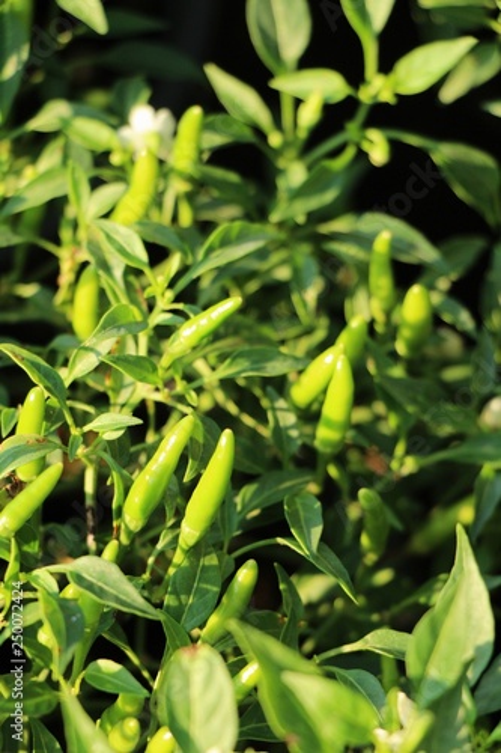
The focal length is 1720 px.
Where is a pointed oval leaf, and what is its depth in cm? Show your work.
Location: (107, 585)
Edge pixels: (54, 565), (160, 616)
Size in pixels = √((160 - 54)² + (616 - 565)²) = 118 px
Real size ≈ 3.4 cm
Distance = focal length · real size / size in pixels = 1720 · 3.4 / 118 = 49.6 cm
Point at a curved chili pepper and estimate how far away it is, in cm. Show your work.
Location: (206, 497)
Edge pixels: (176, 567), (232, 432)
Size in pixels = √((232 - 176)² + (567 - 432)²) = 146 px
Real size ≈ 4.5 cm
Distance = focal length · real size / size in pixels = 1720 · 4.5 / 146 = 53.0 cm
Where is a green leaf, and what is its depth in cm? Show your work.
Location: (453, 631)
Edge pixels: (428, 707), (465, 533)
Size in pixels = √((465 - 428)² + (707 - 533)²) = 178 px
Real size ≈ 5.0 cm
Distance = focal length · real size / size in pixels = 1720 · 5.0 / 178 = 48.3 cm
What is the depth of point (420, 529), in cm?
74.2
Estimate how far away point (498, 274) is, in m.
0.73
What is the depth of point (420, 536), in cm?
73.4
